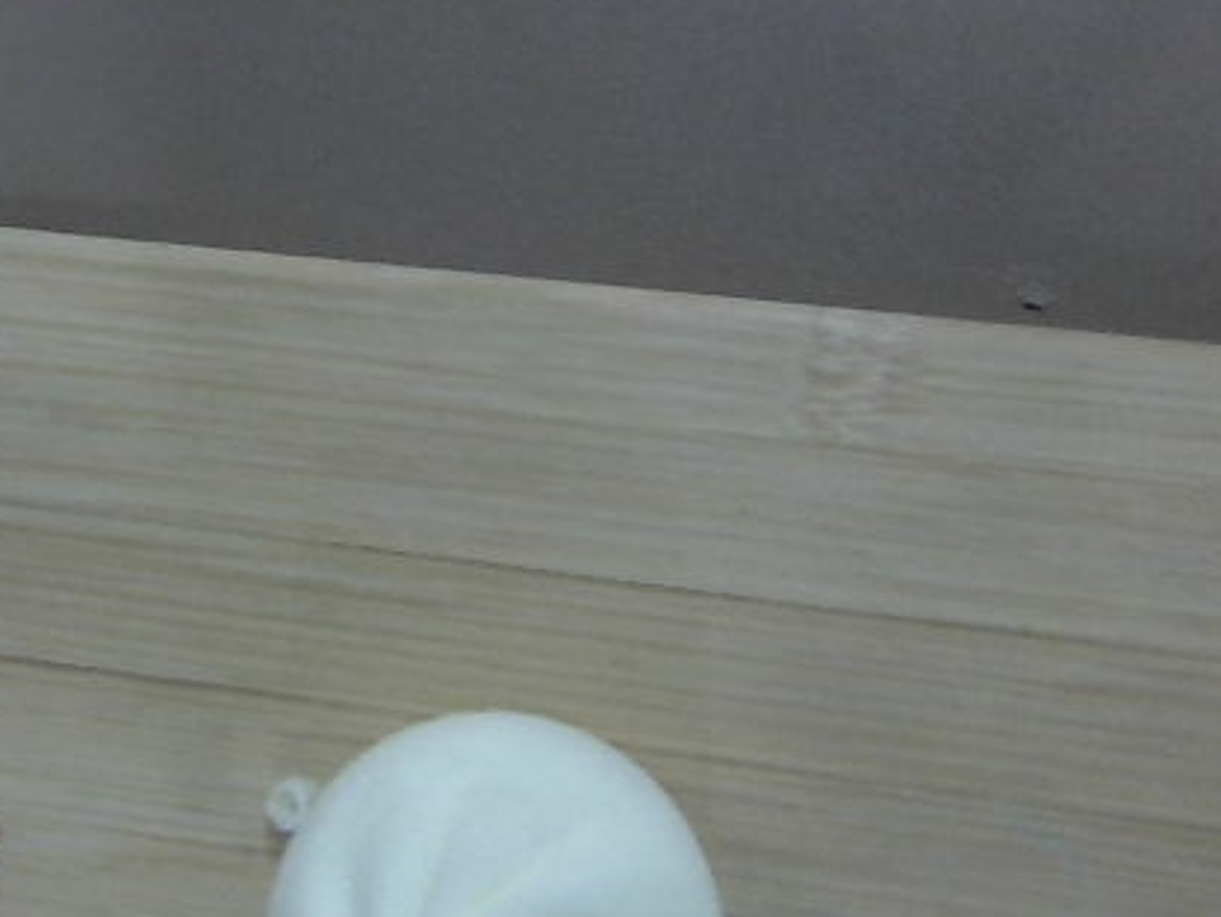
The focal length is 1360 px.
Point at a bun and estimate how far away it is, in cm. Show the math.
Position in the image: (494, 883)
Edges: (281, 863), (709, 863)
Apparent size = 709 - 281 = 428 px
Actual size ≈ 5.4 cm
Depth = focal length * actual size / apparent size = 1360 * 5.4 / 428 = 17.2 cm
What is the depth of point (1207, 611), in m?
0.184
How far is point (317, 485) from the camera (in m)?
0.199
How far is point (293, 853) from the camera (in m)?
0.176
